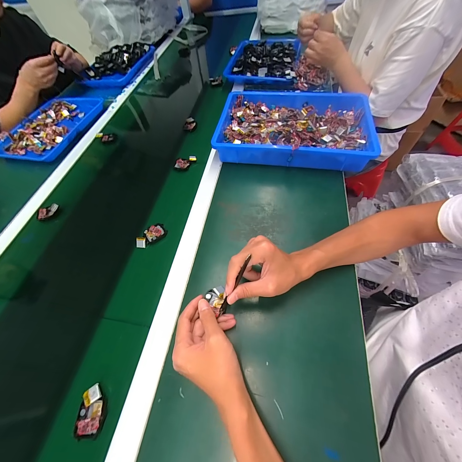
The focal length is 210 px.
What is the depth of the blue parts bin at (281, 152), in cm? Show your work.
Opposite edges: (213, 133), (380, 145)
Physical size across the line of sight ≈ 44.3 cm
Size in the image = √((380 - 213)² + (145 - 133)²) = 167 px
Distance = focal length × physical size / size in the image = 210 × 44.3 / 167 = 55.7 cm
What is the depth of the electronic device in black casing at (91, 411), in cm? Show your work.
Opposite edges: (98, 382), (83, 438)
Physical size across the line of sight ≈ 8.3 cm
Size in the image = √((98 - 83)² + (438 - 382)²) = 58 px
Distance = focal length × physical size / size in the image = 210 × 8.3 / 58 = 30.1 cm
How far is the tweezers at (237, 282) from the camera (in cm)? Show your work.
Opposite edges: (249, 254), (219, 316)
Physical size across the line of sight ≈ 10.2 cm
Size in the image = √((249 - 219)² + (316 - 254)²) = 69 px
Distance = focal length × physical size / size in the image = 210 × 10.2 / 69 = 31.0 cm
